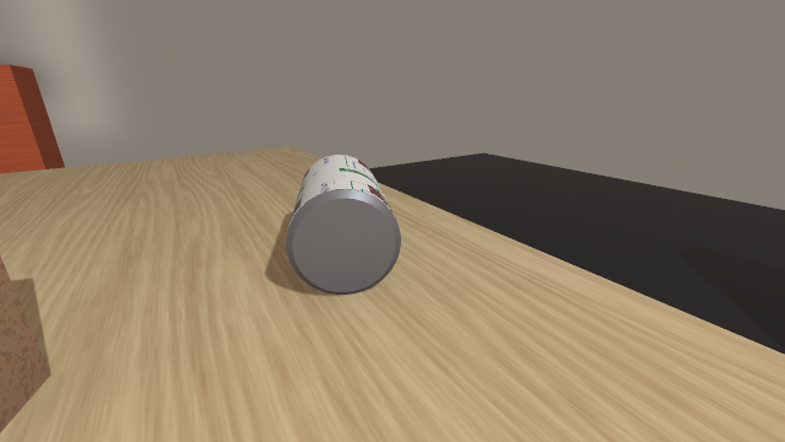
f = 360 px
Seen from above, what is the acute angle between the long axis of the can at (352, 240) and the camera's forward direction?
approximately 9 deg

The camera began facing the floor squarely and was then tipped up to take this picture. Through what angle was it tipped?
approximately 70 deg

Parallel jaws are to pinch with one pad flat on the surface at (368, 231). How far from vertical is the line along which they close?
approximately 90 deg

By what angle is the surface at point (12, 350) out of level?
approximately 90 deg

